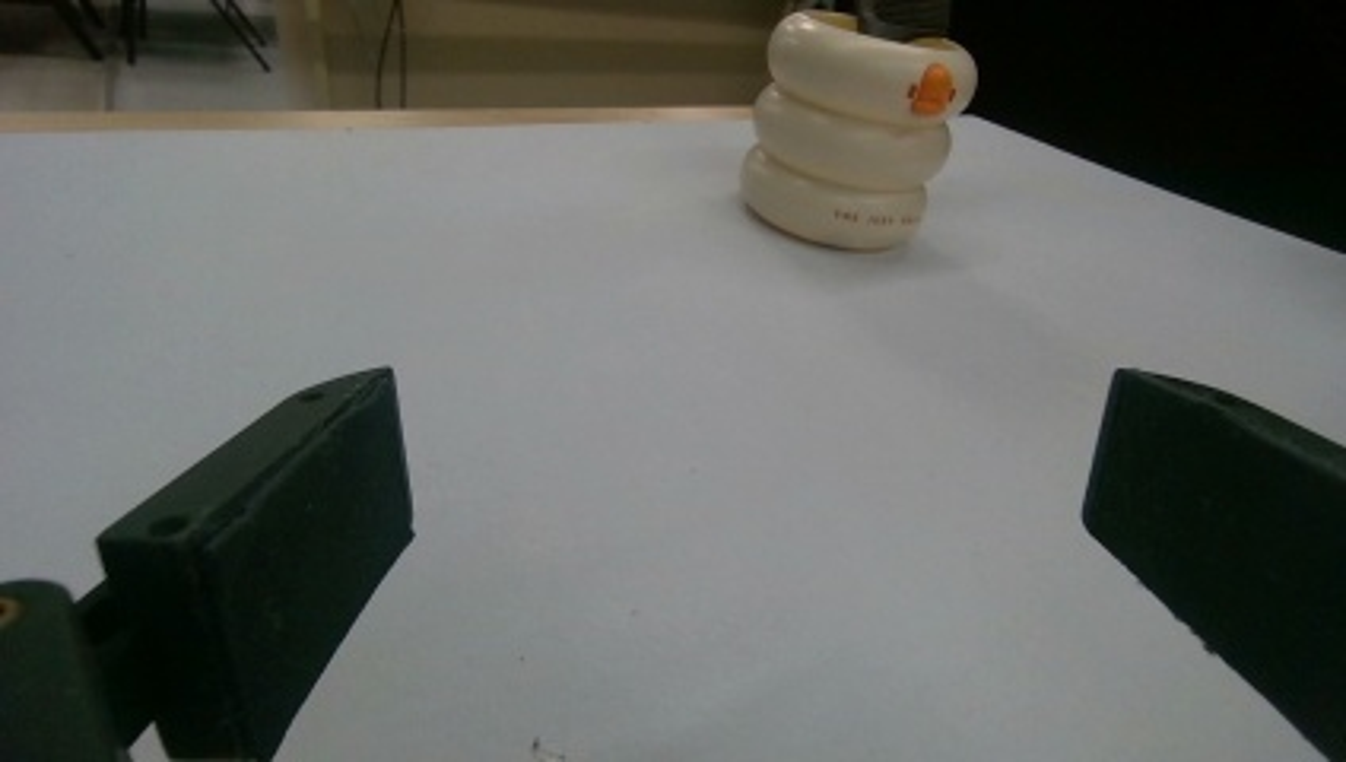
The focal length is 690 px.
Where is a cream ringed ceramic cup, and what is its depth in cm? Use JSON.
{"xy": [852, 134], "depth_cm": 32.0}
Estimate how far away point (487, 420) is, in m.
0.207
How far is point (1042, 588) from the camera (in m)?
0.186
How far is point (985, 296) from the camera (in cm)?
33.8
